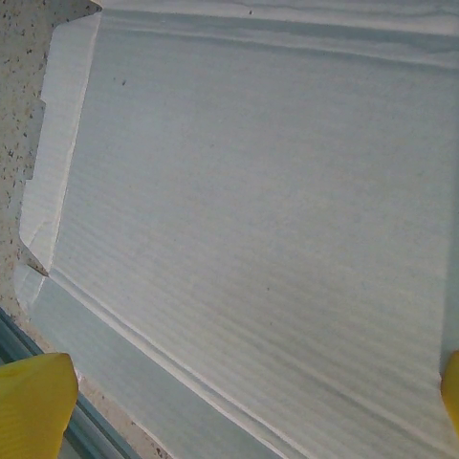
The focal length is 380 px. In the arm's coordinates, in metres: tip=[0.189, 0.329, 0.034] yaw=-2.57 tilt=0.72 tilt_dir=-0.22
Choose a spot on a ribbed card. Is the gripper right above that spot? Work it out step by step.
Ribbed card: pixel (263, 191)
Where the gripper would land: (303, 348)
Gap right in the image ≈ -0.013 m
Gap up in the image ≈ 0.049 m
Image right, in the arm's axes = (cos(yaw), sin(yaw)) = (cos(-2.57), sin(-2.57)) = (-0.841, -0.541)
Image up, in the arm's axes = (-sin(yaw), cos(yaw)) = (0.541, -0.841)
Move = gap right × image right + gap up × image up = -0.013 × (-0.841, -0.541) + 0.049 × (0.541, -0.841) = (0.037, -0.034) m
Target = tip + move = (0.189, 0.329) + (0.037, -0.034) = (0.226, 0.295) m
Distance to move = √(0.037² + (-0.034)²) = 0.050 m
Lined up (within 0.02 m)? 0.050 ≥ 0.02, so no
